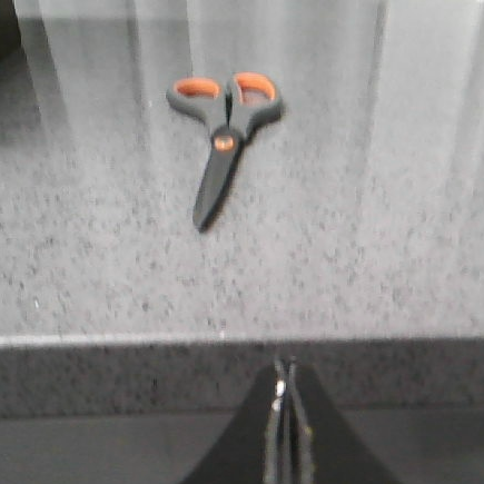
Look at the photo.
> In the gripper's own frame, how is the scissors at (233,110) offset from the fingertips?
0.032 meters to the left; 0.035 meters up; 0.264 meters forward
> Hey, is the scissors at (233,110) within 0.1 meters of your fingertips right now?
Nope
